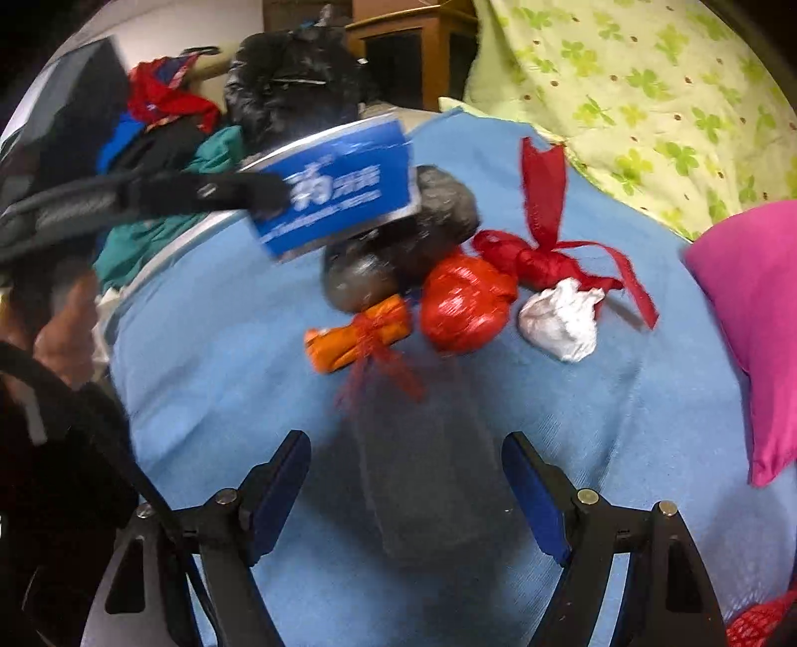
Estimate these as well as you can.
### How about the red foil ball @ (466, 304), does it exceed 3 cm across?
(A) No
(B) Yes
B

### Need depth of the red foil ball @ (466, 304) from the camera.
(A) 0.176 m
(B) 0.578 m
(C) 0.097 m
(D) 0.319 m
A

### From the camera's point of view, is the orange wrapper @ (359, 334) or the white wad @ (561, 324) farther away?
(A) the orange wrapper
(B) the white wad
A

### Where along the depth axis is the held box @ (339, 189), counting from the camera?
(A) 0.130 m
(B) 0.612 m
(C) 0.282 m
A

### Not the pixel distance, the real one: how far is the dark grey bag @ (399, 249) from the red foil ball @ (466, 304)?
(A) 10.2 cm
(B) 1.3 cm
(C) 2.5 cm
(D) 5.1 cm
D

